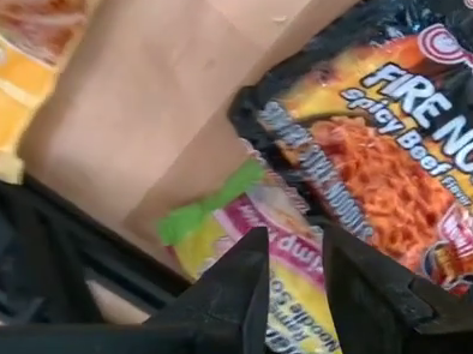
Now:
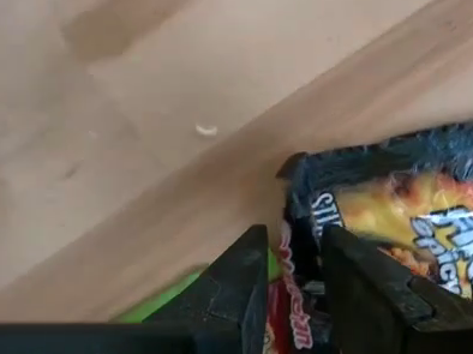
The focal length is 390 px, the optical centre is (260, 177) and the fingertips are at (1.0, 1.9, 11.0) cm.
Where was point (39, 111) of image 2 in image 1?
[185, 31]
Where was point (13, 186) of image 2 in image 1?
[182, 78]
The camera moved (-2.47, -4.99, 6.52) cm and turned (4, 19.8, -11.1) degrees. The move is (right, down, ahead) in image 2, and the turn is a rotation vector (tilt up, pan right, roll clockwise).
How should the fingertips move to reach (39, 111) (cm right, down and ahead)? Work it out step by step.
In image 1: (185, 31)
Lens distortion: small
Corrected for the turn = (185, 31) rotated by (-4, -19.8, 11.1) degrees = (66, 19)
Parallax in y = 19 - 111 = -92 px
Pixels from centre = 19 - 177 = -158 px
Depth = (focal length * move down - pixels from centre * move ahead) / parallax = (390 * (-4.99) - (-158) * 6.52) / (-92) = (-1946.1 - (-1030.16)) / (-92) = -915.94 / (-92) = 10.0 cm
Right of the camera = (x - centre x) * depth / focal length = (39 - 260) * 10.0 / 390 = -5.7 cm
Down from the camera = (y - centre y) * depth / focal length = (111 - 177) * 10.0 / 390 = -1.7 cm
Offset = (right, down, depth) - fingertips = (-5.7, -1.7, 10.0) - (1.0, 1.9, 11.0) = (-6.7, -3.6, -1.0) cm
Between the fingers? no
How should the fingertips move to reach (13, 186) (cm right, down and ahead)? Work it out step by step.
In image 1: (182, 78)
Lens distortion: small
Corrected for the turn = (182, 78) rotated by (-4, -19.8, 11.1) degrees = (50, 67)
Parallax in y = 67 - 186 = -119 px
Pixels from centre = 67 - 177 = -110 px
Depth = (focal length * move down - pixels from centre * move ahead) / parallax = (390 * (-4.99) - (-110) * 6.52) / (-119) = (-1946.1 - (-717.2)) / (-119) = -1228.9 / (-119) = 10.3 cm
Right of the camera = (x - centre x) * depth / focal length = (13 - 260) * 10.3 / 390 = -6.5 cm
Down from the camera = (y - centre y) * depth / focal length = (186 - 177) * 10.3 / 390 = 0.2 cm
Offset = (right, down, depth) - fingertips = (-6.5, 0.2, 10.3) - (1.0, 1.9, 11.0) = (-7.5, -1.7, -0.7) cm
Between the fingers? no
